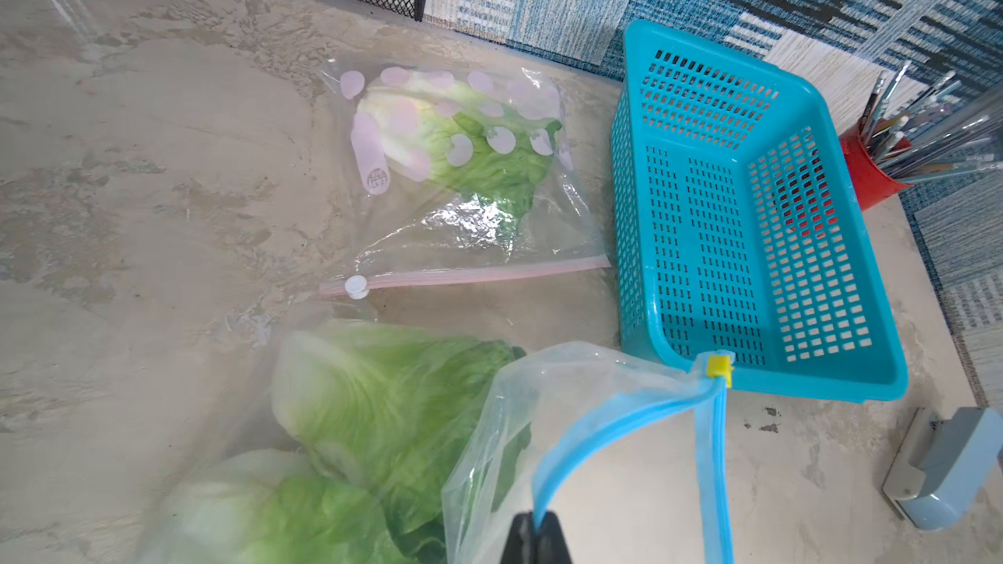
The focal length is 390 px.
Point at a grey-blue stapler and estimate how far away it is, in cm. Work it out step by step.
Pixel: (940, 470)
Edge pixels: (915, 526), (970, 406)
Span in the image = √((970 - 915)² + (526 - 406)²) = 132 px
True span ≈ 14.4 cm
Distance from the camera = focal length × true span / span in the image = 390 × 14.4 / 132 = 42.5 cm
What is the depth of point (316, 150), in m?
0.362
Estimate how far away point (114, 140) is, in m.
0.312
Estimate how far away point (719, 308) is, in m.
0.442
